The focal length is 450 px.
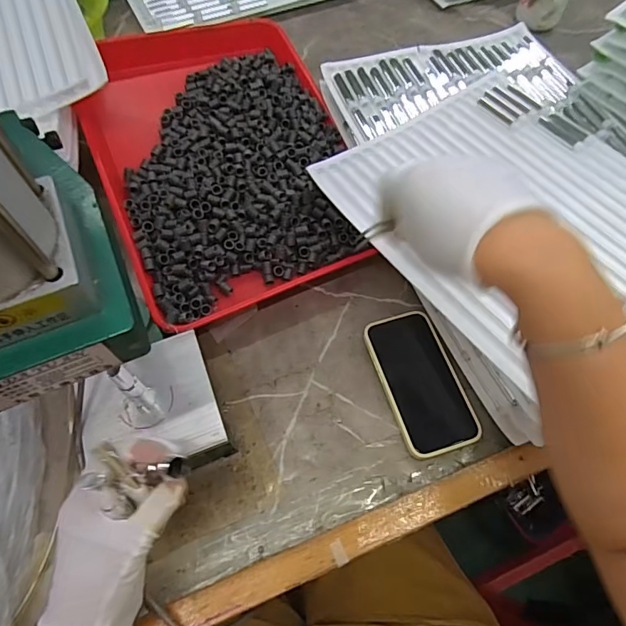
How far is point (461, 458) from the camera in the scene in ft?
1.443

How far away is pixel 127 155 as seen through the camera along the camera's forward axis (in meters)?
0.552

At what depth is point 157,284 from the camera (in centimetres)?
48.4

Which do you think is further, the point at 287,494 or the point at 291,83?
the point at 291,83

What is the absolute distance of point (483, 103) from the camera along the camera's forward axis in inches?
21.50

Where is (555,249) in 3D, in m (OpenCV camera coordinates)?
(0.127, -0.033, 0.234)

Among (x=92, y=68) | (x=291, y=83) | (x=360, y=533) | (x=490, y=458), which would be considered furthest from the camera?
(x=291, y=83)

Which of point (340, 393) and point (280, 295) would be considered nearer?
point (340, 393)

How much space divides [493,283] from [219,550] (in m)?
0.332

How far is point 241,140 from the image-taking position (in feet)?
1.850

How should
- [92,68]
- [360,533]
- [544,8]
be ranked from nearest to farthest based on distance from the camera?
[360,533] → [92,68] → [544,8]

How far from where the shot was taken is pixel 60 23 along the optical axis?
52.7cm

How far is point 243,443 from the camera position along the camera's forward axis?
0.445 meters

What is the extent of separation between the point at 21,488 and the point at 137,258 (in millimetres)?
244

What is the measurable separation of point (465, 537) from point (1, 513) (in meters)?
0.977

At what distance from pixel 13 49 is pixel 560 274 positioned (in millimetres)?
621

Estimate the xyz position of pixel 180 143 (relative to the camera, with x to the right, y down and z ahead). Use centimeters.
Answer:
(-16.5, -21.1, 55.7)

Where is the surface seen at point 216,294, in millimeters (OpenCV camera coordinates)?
(-110, -21, 510)

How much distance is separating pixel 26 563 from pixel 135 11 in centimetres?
81.8

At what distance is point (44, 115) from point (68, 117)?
0.047 m

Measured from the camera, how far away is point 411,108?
555 mm

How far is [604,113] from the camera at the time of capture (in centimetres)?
56.4
